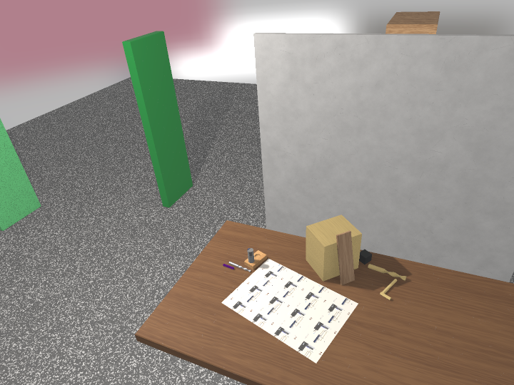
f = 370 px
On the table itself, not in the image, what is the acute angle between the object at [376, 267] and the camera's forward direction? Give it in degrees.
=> About 55°
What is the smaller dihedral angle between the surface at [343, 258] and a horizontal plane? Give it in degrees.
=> About 77°
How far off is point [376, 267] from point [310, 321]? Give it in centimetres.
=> About 26.6 cm
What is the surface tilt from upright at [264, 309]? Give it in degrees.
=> About 90°
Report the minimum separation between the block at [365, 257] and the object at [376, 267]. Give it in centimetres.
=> About 1.0 cm
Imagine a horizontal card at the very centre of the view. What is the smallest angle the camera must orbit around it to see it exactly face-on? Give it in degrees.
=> About 57°
